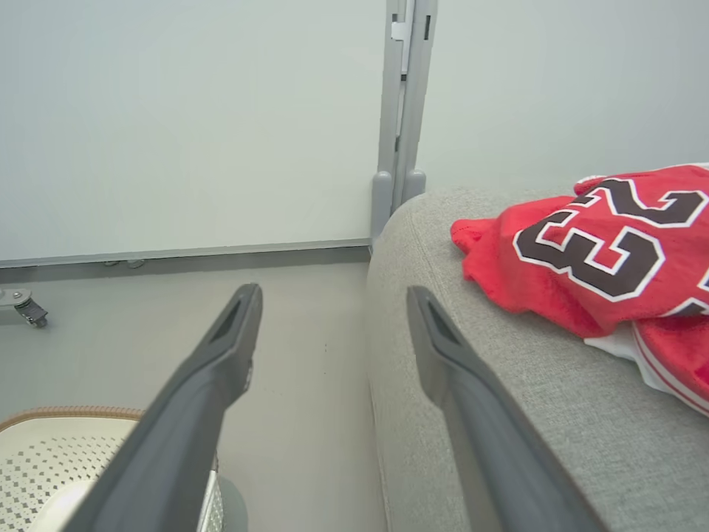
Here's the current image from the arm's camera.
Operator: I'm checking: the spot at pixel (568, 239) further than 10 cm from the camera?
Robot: Yes
